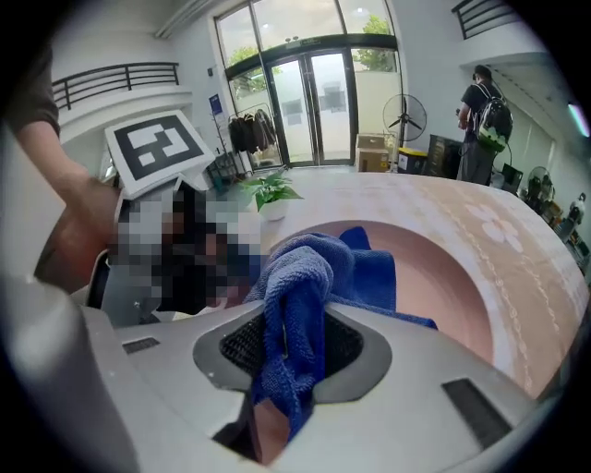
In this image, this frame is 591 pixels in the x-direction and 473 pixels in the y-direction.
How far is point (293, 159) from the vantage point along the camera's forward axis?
311.8 cm

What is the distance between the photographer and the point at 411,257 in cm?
14.2

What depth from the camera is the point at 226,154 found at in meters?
2.746

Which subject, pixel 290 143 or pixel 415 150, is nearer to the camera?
pixel 415 150

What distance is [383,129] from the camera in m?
2.139

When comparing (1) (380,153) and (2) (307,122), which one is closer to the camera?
(1) (380,153)

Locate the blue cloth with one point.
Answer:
(300, 286)

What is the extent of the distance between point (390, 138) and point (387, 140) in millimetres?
96

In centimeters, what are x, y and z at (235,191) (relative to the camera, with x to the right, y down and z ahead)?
(-123.1, -87.0, 268.9)

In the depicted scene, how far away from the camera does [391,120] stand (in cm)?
165.7

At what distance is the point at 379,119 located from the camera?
6.704ft

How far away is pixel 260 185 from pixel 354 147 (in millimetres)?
3183

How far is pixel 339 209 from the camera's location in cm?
27.2

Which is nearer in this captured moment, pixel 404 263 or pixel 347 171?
pixel 404 263

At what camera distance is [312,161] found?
3004mm

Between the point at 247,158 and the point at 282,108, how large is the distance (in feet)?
4.831

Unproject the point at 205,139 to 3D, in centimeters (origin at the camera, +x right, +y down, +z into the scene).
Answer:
(-231.8, -244.0, 286.0)

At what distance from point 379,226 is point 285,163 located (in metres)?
3.497
